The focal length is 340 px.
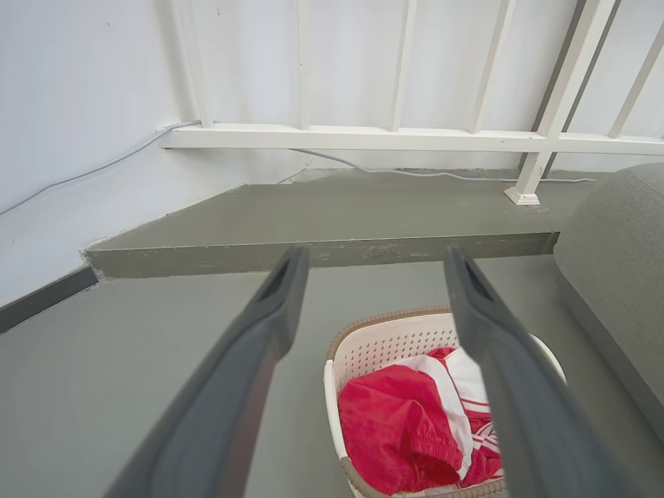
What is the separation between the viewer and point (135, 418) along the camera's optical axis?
51.4 centimetres

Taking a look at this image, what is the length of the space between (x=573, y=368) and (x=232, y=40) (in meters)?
0.90

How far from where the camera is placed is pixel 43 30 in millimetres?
473

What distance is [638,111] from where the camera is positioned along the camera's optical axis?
0.81 metres

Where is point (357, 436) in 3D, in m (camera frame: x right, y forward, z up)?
(0.031, 0.420, -0.232)

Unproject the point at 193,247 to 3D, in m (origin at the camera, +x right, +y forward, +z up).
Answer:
(-0.271, 0.692, 0.004)

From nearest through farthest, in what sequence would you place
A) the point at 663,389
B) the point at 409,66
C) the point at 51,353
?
the point at 663,389 → the point at 51,353 → the point at 409,66

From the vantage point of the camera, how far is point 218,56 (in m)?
0.68

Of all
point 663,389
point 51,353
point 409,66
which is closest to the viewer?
point 663,389

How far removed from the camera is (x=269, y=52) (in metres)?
0.76

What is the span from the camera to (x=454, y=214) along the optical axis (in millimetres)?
811

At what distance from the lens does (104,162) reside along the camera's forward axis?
620mm

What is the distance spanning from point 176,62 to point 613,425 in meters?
0.96

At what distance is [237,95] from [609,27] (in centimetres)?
95.1

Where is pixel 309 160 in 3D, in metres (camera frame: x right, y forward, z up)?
(-0.065, 0.994, 0.259)

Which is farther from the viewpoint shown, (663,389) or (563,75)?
(563,75)

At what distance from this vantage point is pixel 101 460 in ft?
1.54

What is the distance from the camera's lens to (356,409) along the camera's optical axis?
1.455ft

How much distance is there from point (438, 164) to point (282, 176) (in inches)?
18.57

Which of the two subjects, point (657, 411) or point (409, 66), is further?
point (409, 66)

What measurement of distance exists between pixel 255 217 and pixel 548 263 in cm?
70.4

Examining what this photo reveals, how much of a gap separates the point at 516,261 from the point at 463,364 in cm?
38.3
